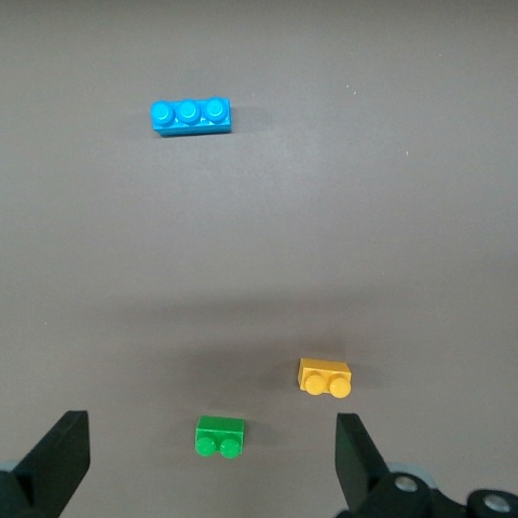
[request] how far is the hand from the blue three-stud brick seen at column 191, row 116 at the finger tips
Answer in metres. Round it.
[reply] 0.39 m.
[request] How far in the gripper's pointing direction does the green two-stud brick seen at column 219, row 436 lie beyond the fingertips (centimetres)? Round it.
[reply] 37 cm.
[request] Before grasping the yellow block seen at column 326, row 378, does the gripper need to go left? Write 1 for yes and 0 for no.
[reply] 0
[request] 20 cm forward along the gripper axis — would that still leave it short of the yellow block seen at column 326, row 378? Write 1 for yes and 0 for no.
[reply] 1
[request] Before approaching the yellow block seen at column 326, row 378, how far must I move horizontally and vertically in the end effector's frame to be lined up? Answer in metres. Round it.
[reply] Right: 0.12 m, down: 0.11 m.
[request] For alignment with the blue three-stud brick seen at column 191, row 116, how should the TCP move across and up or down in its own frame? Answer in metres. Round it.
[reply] Left: 0.05 m, up: 0.20 m.
